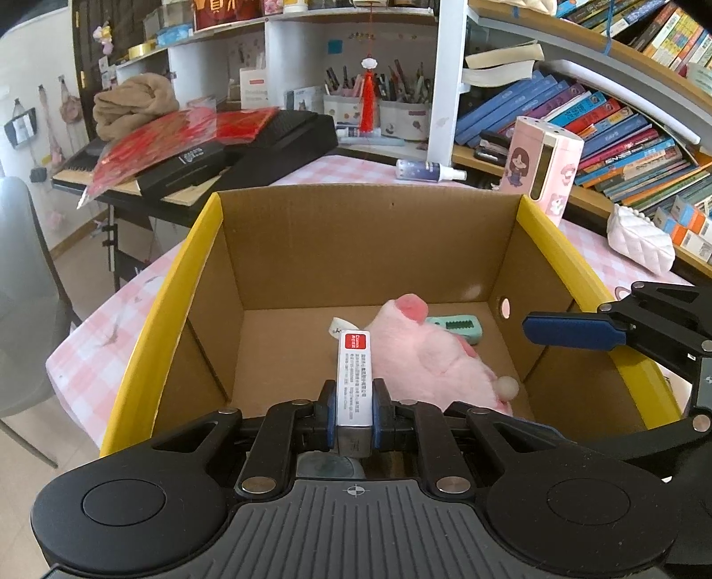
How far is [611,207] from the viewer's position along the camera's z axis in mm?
443

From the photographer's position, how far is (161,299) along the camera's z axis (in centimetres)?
13.5

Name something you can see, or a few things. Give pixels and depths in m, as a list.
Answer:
- red label (355,341): 0.147 m
- pink-and-white checked cloth (103,329): 0.262 m
- black keyboard case (276,147): 0.506 m
- red tassel (367,106): 0.500 m

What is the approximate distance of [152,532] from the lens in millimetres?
40

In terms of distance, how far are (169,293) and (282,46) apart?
0.732 m

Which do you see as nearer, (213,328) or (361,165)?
(213,328)

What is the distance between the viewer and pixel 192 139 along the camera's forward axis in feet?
1.709

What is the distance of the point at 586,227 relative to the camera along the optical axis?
1.538ft

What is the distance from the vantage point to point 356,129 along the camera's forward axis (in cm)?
63.3

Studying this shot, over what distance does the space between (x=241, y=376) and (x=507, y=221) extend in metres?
0.238

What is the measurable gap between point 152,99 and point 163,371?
95.7cm

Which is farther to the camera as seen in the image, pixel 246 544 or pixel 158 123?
pixel 158 123

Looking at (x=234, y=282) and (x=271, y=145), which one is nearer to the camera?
(x=234, y=282)

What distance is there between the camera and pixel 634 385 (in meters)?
0.117

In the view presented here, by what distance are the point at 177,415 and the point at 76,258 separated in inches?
89.87

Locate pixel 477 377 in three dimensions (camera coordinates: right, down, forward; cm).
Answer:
(6.0, 3.6, 15.8)

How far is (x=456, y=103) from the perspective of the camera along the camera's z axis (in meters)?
0.440

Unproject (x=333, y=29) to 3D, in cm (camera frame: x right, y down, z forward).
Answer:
(-6.5, -73.2, 64.6)
